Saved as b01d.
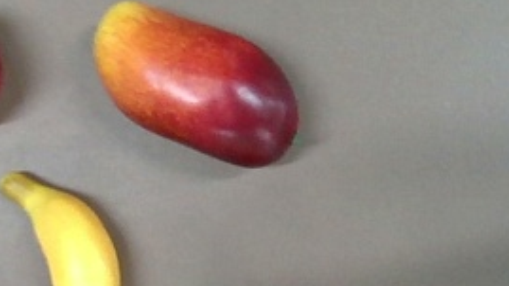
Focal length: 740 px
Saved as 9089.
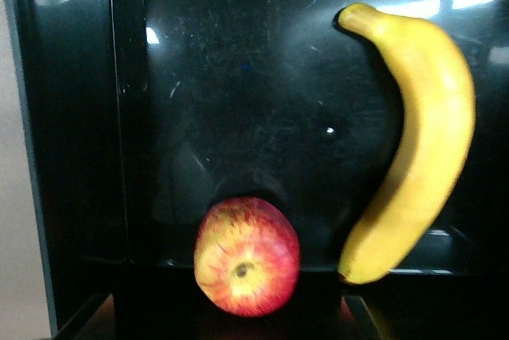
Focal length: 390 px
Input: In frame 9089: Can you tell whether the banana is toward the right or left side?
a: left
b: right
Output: b
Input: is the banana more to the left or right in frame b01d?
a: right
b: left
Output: b
